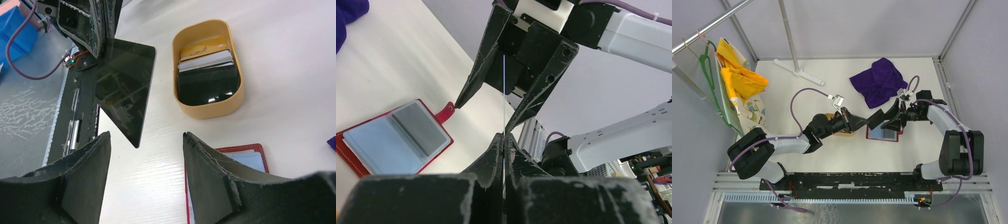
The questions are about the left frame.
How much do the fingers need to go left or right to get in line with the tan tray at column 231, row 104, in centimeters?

11.7 to the right

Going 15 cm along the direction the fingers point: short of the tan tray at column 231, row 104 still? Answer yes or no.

no

